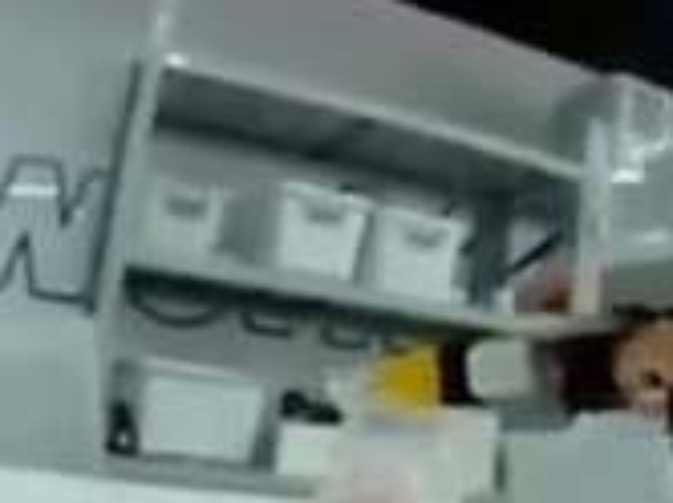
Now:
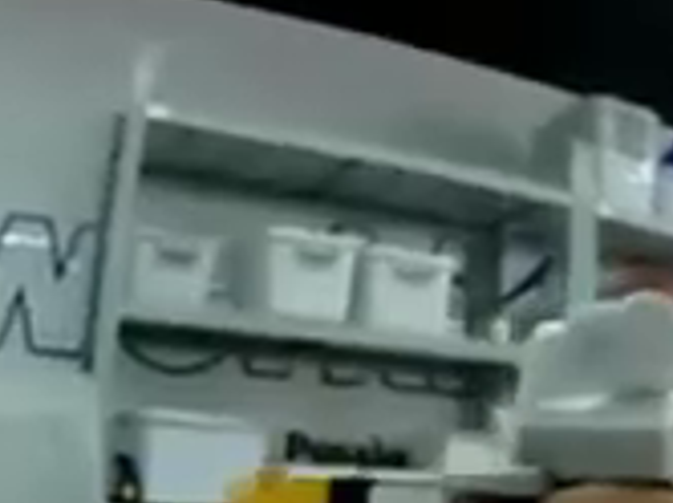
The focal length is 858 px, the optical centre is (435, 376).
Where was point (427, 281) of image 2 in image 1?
[435, 246]
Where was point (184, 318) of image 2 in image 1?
[189, 268]
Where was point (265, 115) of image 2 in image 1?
[281, 72]
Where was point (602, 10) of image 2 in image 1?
out of view
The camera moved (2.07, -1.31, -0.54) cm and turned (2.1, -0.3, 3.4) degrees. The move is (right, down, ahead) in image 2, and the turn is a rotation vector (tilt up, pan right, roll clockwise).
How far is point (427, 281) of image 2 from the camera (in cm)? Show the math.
Match in image 1: (435, 246)
Lens distortion: small
Corrected for the turn = (435, 246) rotated by (-2.1, 0.3, -3.4) degrees = (433, 278)
Shift in x = 433 - 427 = 6 px, too small to triangulate
Depth: about 309.2 cm
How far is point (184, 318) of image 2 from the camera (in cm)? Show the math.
Match in image 1: (189, 268)
Lens distortion: too large to triangulate
Depth: about 282.6 cm
